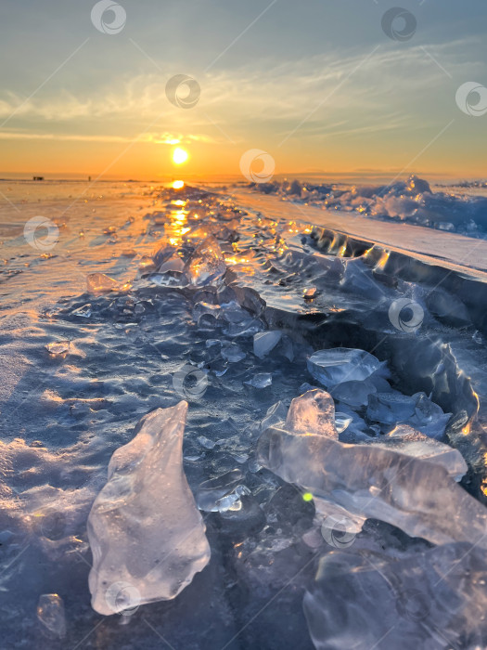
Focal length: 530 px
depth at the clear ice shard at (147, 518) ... 61.2 cm
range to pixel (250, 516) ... 70.3 cm
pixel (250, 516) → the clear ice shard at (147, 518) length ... 15.4 cm
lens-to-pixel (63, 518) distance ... 69.5 cm
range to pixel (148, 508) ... 61.8 cm
